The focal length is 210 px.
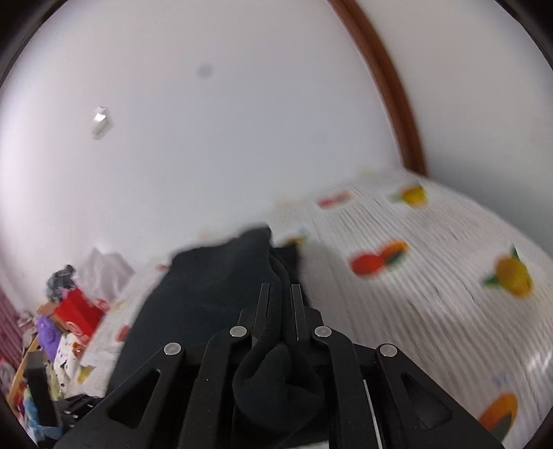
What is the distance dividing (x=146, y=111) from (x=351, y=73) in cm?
58.1

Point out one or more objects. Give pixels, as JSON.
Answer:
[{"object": "red box", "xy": [78, 311]}]

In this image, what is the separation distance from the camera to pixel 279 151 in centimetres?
52.7

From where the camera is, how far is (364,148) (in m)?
0.519

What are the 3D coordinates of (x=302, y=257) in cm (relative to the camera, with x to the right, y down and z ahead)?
(3.5, 3.4, 31.5)

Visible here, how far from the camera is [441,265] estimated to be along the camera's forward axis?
183mm

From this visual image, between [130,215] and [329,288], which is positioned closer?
[329,288]

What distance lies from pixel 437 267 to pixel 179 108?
64.8 centimetres

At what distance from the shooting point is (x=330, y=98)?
0.460 metres

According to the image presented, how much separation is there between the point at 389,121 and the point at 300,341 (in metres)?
0.610

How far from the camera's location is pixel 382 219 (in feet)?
1.016

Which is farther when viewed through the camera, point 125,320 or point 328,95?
point 328,95

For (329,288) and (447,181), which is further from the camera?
(447,181)

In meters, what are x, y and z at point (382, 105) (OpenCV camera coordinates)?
(0.283, -0.354, 0.459)

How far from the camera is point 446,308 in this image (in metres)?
0.141

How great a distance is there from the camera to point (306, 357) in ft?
0.225

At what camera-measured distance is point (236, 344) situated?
0.241 ft

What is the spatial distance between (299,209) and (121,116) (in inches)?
24.35
